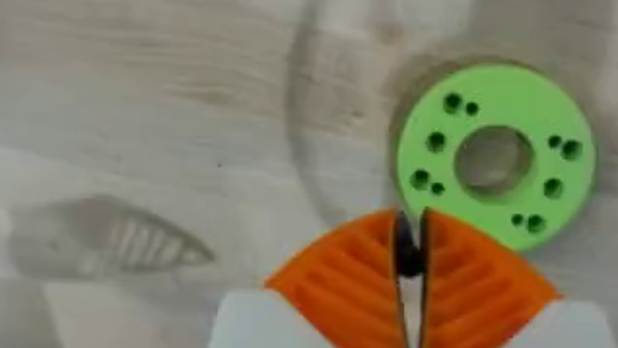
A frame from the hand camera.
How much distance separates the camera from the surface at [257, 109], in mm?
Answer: Approx. 346 mm.
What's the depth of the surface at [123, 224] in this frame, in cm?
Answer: Approx. 37.4 cm.
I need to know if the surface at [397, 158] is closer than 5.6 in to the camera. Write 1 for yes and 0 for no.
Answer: 0
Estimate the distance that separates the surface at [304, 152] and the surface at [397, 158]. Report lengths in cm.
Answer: Approx. 4.8 cm.
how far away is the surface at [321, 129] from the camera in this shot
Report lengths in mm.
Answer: Approx. 343 mm.
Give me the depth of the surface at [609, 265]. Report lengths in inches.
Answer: Approx. 13.2 in.
